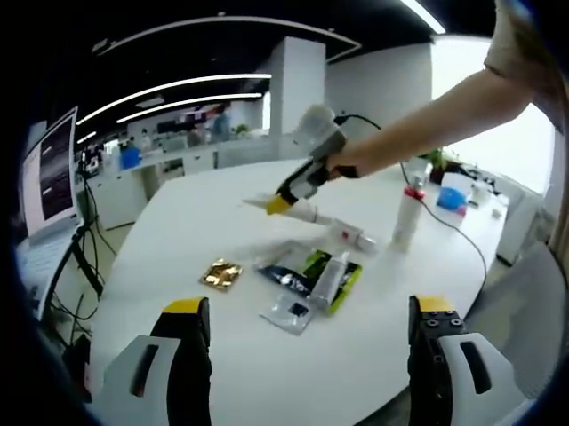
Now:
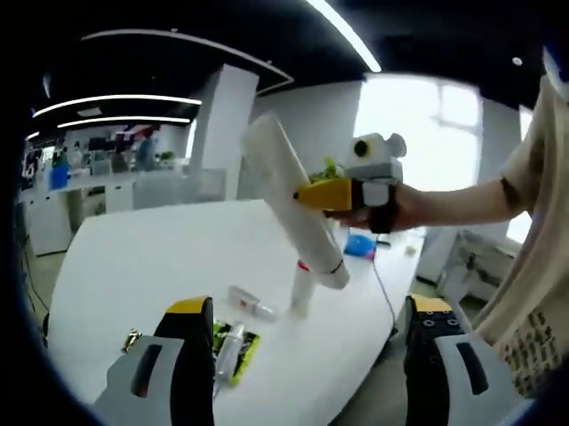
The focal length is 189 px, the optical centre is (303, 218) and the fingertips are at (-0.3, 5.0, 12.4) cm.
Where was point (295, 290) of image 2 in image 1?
[399, 224]
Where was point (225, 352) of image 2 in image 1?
[328, 276]
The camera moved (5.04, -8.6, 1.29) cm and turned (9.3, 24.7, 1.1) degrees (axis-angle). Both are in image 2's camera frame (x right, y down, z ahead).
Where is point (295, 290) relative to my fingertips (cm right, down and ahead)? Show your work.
In image 1: (399, 224)
Lens distortion: too large to triangulate
Depth by eye ≈ 37.4 cm
Right of the camera ≈ -1.6 cm
Down from the camera ≈ 15.0 cm
From the fingertips = (right, down, depth) - fingertips = (-1.6, 15.0, 37.4) - (-0.3, 5.0, 12.4) = (-1.3, 10.0, 25.0) cm
If I closed now, would that point be between the fingertips? no
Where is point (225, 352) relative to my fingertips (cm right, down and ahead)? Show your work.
In image 1: (328, 276)
Lens distortion: too large to triangulate
Depth by eye ≈ 22.0 cm
Right of the camera ≈ -12.1 cm
Down from the camera ≈ 20.9 cm
From the fingertips = (right, down, depth) - fingertips = (-12.1, 20.9, 22.0) - (-0.3, 5.0, 12.4) = (-11.8, 15.9, 9.6) cm
If I closed now, would that point be between the fingertips? no
